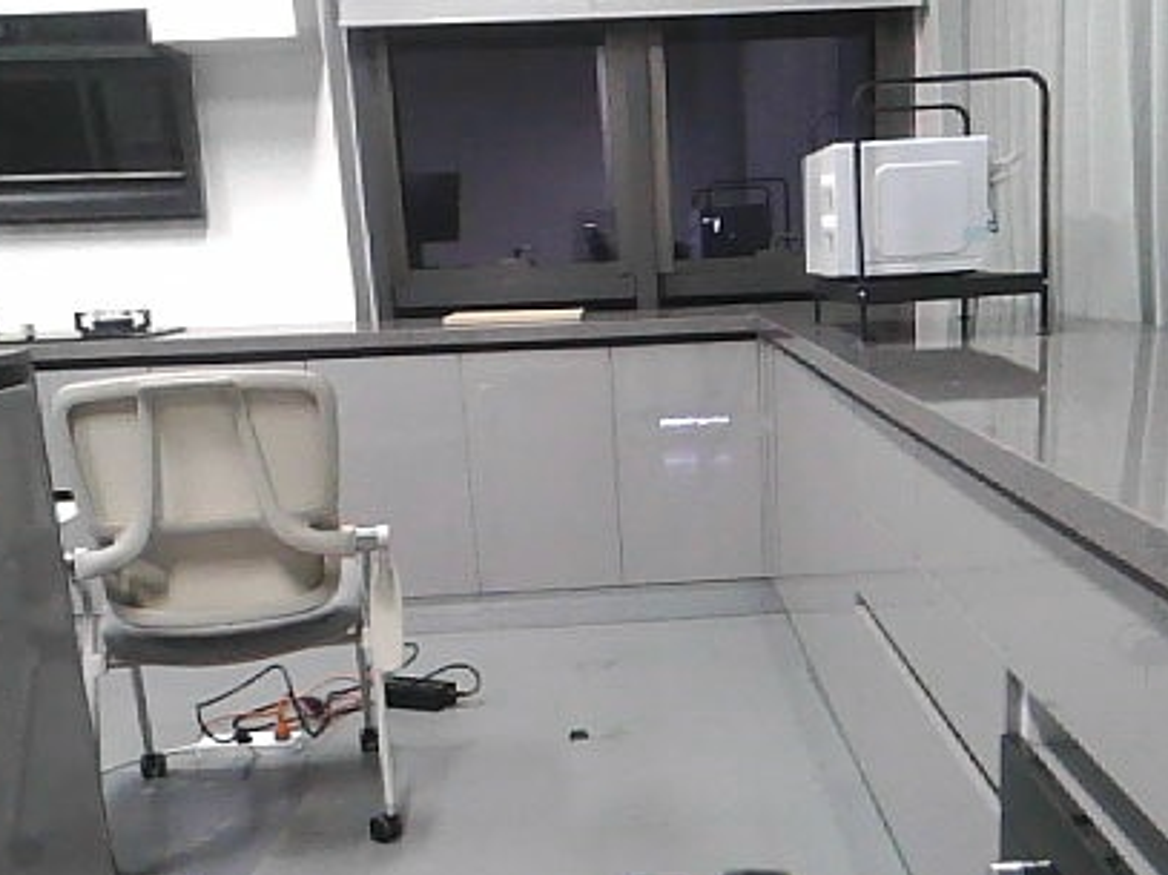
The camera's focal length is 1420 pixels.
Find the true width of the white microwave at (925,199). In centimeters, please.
24.6 centimeters
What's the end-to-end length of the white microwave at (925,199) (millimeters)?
383 millimeters
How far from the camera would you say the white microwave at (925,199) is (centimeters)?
271.7 centimeters
